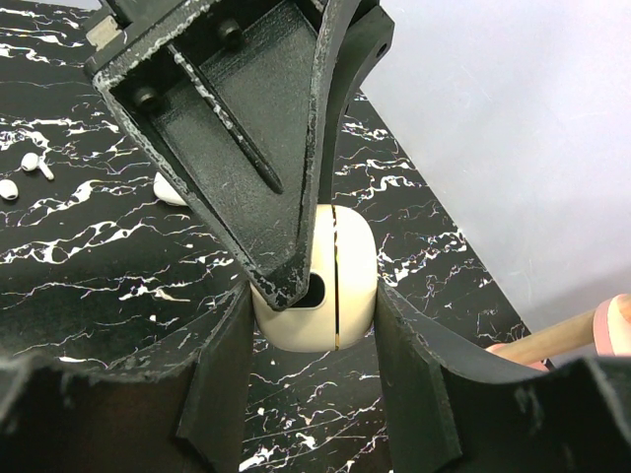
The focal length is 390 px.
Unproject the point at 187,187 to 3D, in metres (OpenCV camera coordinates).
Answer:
(-0.038, -0.015, 0.110)

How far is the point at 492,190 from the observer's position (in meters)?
0.603

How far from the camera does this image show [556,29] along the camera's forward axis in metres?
0.485

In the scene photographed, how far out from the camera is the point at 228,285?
0.421 m

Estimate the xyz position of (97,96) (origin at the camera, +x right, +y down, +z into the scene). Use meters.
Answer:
(-0.277, -0.180, 0.476)

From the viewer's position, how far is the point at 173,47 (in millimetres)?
102

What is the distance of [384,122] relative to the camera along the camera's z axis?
0.740 meters

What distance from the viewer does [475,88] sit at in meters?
0.585

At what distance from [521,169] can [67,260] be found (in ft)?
1.909

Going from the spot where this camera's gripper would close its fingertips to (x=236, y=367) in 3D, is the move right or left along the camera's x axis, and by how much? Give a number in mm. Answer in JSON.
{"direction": "left", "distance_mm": 20}

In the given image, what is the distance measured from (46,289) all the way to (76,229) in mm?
68

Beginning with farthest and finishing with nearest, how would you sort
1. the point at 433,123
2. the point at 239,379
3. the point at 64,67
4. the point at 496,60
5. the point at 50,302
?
1. the point at 433,123
2. the point at 496,60
3. the point at 64,67
4. the point at 50,302
5. the point at 239,379

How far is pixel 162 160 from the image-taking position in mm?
108

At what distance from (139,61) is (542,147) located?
56.5 centimetres

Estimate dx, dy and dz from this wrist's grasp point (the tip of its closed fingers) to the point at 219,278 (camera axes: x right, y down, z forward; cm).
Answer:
(-10.7, 2.2, 27.1)

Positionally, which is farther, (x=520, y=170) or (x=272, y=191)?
(x=520, y=170)

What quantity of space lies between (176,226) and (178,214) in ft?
0.053

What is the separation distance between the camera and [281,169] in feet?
0.372

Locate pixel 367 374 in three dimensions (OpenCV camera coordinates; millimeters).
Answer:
(54, 153, 438)

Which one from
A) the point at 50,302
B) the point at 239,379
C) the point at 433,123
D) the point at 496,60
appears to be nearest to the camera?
the point at 239,379

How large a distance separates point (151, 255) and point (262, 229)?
0.327 metres

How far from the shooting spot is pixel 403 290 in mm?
532

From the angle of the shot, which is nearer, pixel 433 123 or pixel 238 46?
pixel 238 46

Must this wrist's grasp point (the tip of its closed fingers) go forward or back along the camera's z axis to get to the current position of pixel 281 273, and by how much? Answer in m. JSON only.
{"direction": "back", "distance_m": 0.035}

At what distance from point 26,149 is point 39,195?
0.062 m

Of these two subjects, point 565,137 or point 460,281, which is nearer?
point 565,137

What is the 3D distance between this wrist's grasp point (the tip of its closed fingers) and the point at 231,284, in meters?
0.291
